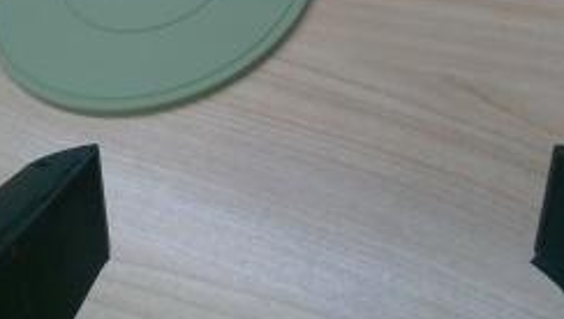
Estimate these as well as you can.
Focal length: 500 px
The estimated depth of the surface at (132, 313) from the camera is 17 cm.
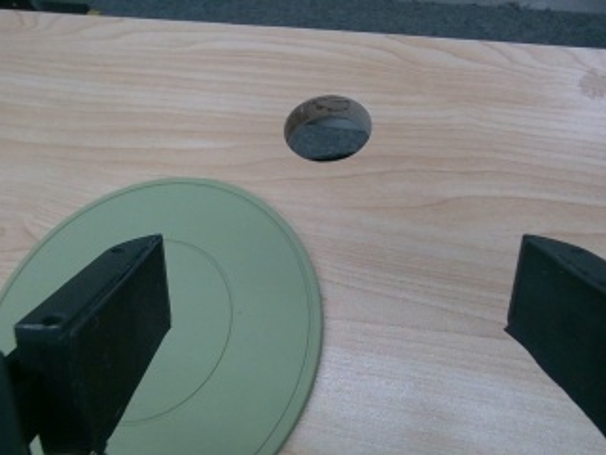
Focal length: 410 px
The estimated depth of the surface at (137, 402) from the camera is 17 cm.
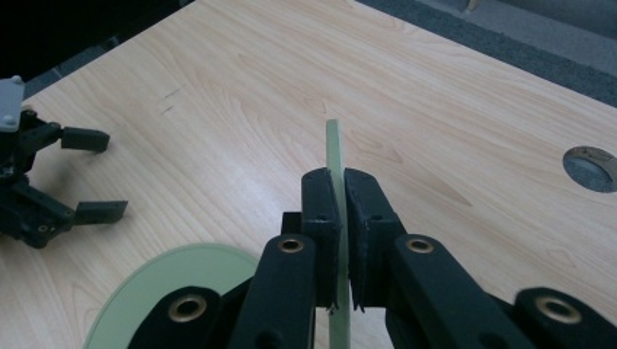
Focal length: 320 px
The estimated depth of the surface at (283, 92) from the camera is 37 cm.
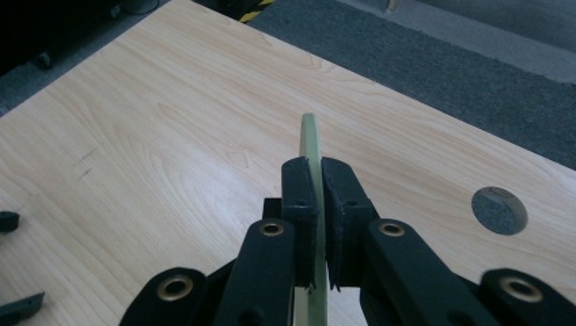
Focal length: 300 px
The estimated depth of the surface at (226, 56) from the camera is 42 cm.
